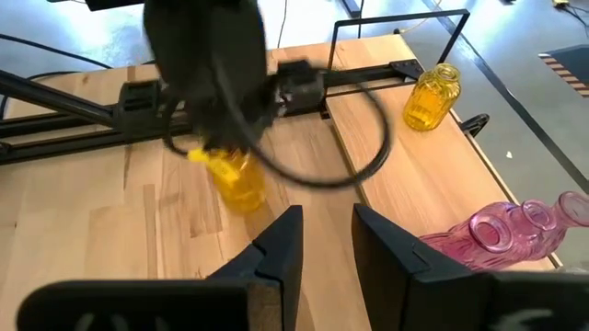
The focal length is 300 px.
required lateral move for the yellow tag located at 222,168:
Left.
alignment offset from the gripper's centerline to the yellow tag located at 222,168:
9.9 centimetres left, 6.7 centimetres down.
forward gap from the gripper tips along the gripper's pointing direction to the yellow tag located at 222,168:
21.9 centimetres.
